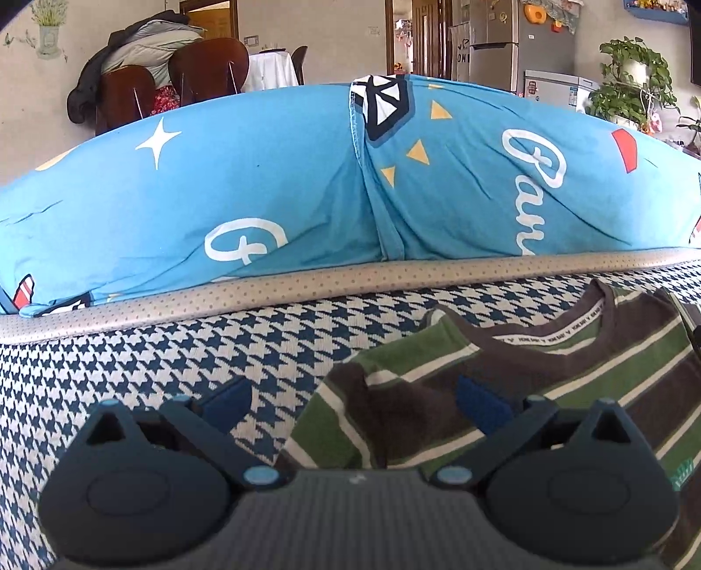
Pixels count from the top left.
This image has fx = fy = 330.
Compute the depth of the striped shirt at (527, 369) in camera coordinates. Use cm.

~19.6 centimeters

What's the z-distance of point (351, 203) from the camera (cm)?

~26.8 centimeters

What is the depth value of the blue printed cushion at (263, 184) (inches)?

~10.1 inches

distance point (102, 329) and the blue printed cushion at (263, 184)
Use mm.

~212 millimeters

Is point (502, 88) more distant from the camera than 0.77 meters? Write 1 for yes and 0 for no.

1

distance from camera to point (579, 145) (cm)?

~27.1 centimeters

